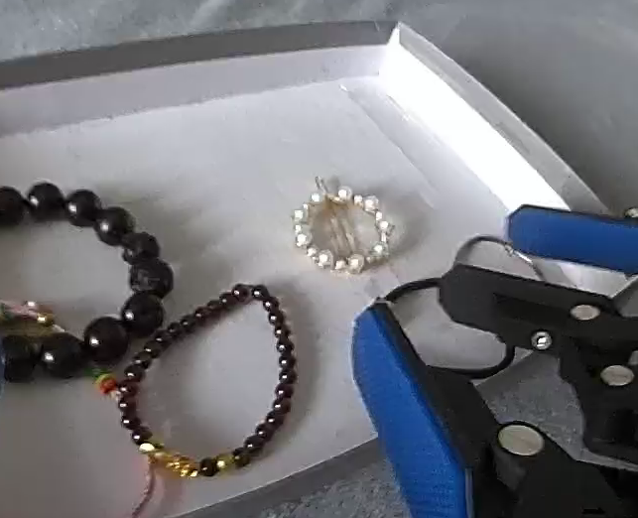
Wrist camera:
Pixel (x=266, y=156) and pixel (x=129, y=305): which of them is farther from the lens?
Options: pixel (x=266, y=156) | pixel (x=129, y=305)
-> pixel (x=266, y=156)
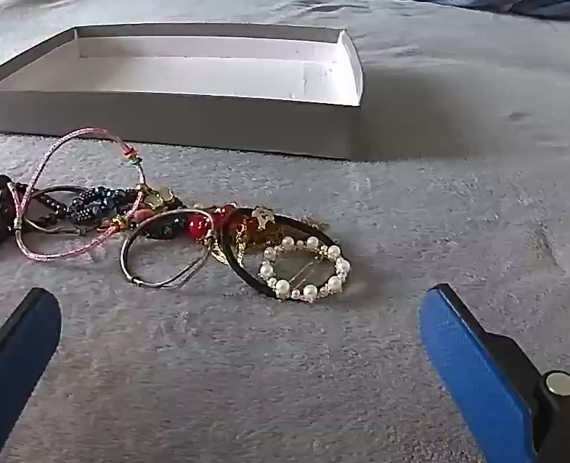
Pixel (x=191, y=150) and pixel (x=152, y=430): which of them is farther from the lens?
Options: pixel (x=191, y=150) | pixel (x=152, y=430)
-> pixel (x=191, y=150)
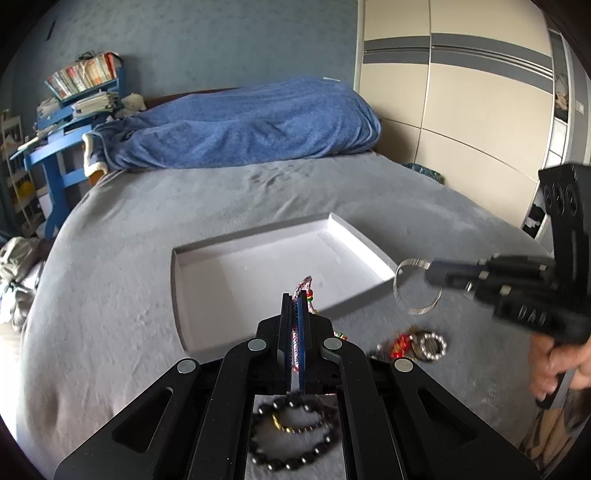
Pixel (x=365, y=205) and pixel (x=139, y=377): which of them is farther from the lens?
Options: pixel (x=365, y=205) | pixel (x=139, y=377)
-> pixel (x=365, y=205)
